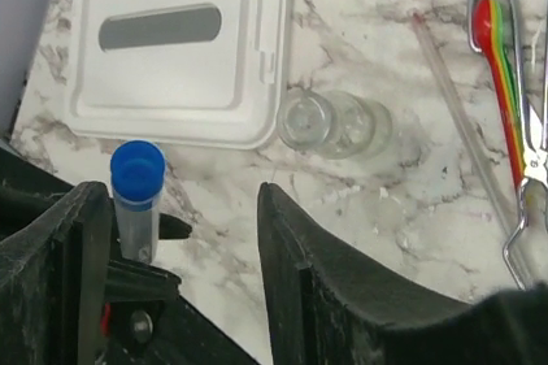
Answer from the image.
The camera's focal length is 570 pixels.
Compare the depth of the white lid at pixel (181,1) and the blue cap at pixel (139,157). Which is farther?
[A] the white lid
[B] the blue cap
[A]
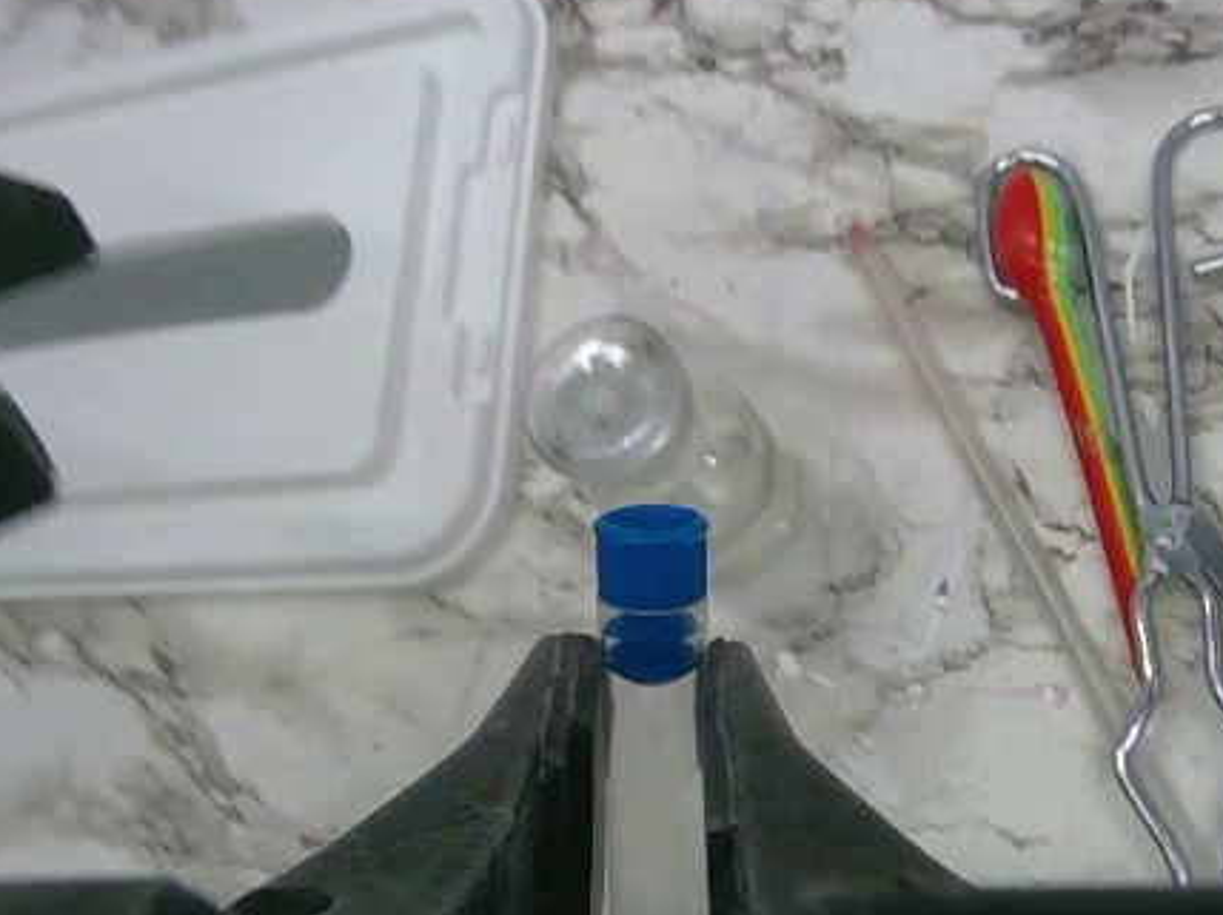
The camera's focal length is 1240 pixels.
Compare the depth of the blue cap at pixel (645,534) and the white lid at pixel (277,440). Which is farther?
[A] the white lid
[B] the blue cap
[A]
